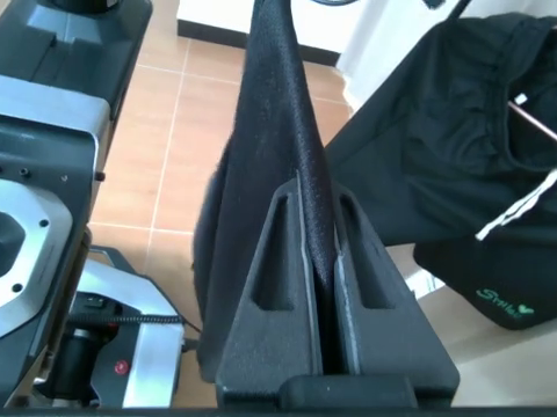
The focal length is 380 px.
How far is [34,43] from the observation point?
0.431 meters

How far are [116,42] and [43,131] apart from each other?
0.517ft

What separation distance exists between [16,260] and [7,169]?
0.361ft

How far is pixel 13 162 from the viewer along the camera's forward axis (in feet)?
1.251

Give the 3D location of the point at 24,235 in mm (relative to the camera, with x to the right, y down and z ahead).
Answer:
(-227, 24, 336)

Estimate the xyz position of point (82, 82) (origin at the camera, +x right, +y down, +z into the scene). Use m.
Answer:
(-0.223, -0.144, 0.427)

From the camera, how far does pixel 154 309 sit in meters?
1.075

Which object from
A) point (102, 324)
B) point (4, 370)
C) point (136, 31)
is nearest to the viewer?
point (4, 370)

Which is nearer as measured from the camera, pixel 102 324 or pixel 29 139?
pixel 29 139

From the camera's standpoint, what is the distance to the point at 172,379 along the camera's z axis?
3.192 feet

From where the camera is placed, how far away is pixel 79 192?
388mm

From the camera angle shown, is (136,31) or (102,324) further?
(102,324)

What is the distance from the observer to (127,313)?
1.035m

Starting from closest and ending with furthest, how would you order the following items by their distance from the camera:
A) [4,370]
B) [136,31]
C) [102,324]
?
1. [4,370]
2. [136,31]
3. [102,324]

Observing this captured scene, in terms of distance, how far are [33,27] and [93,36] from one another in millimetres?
65

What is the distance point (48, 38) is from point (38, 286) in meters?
0.298

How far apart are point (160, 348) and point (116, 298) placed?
18.3 cm

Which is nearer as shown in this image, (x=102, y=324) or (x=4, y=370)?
(x=4, y=370)

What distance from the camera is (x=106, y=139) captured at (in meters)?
0.420

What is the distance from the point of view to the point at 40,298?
1.063ft

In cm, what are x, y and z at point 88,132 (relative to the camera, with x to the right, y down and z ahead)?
(-20.0, -8.0, 39.6)

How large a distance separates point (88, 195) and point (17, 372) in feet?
0.570

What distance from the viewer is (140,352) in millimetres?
997
